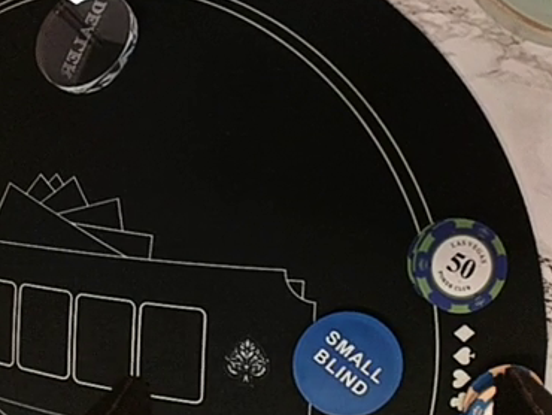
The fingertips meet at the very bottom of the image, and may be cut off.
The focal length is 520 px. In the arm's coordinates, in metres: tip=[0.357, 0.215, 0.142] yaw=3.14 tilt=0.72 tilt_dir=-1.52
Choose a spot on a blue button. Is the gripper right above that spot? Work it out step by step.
Blue button: pixel (349, 360)
Going straight down, the gripper lands at: (335, 338)
Offset right in the image ≈ 0.006 m
Offset up in the image ≈ -0.010 m
Image right, in the arm's axes = (cos(yaw), sin(yaw)) = (cos(3.14), sin(3.14)) = (-1.000, 0.002)
Image up, in the arm's axes = (-sin(yaw), cos(yaw)) = (-0.002, -1.000)
Move = offset right · image right + offset up · image up = 0.006 · (-1.000, 0.002) + (-0.010) · (-0.002, -1.000) = (-0.006, 0.010) m
Target = tip + move = (0.357, 0.215) + (-0.006, 0.010) = (0.351, 0.225) m
Distance to move = √((-0.006)² + 0.010²) = 0.012 m
Lined up (within 0.02 m)? 0.012 < 0.02, so yes
